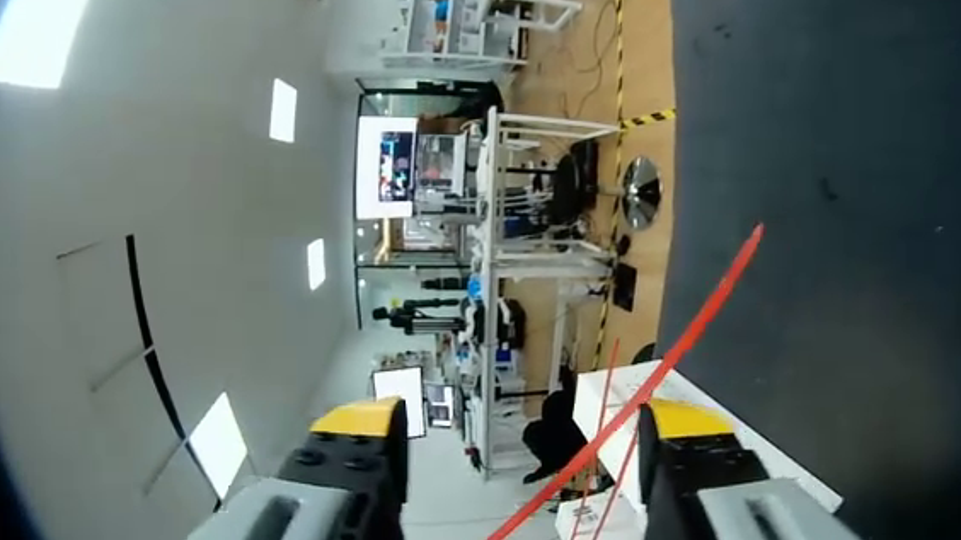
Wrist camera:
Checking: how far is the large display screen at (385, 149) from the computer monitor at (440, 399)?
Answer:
Roughly 1761 mm
